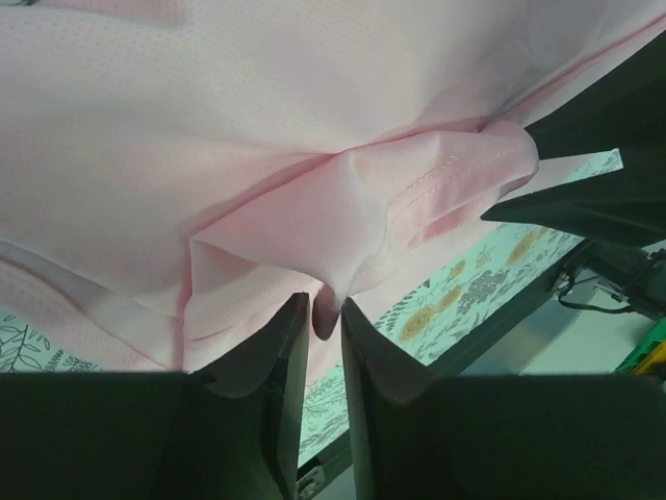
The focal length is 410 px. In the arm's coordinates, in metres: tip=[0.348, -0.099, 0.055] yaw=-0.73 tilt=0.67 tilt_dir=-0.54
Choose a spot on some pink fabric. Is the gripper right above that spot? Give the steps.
Pink fabric: at (211, 158)
Where the gripper would land: (261, 243)
Gap right in the image ≈ -0.014 m
Gap up in the image ≈ 0.045 m
Image right, in the arm's axes = (cos(yaw), sin(yaw)) = (cos(-0.73), sin(-0.73)) = (0.745, -0.667)
Image up, in the arm's axes = (-sin(yaw), cos(yaw)) = (0.667, 0.745)
Move = gap right * image right + gap up * image up = -0.014 * (0.745, -0.667) + 0.045 * (0.667, 0.745) = (0.020, 0.043) m
New position = tip + move = (0.348, -0.099) + (0.020, 0.043) = (0.368, -0.056) m
Distance to move = sqrt(0.020^2 + 0.043^2) = 0.047 m
Lined up (within 0.02 m)? 0.047 >= 0.02, so no
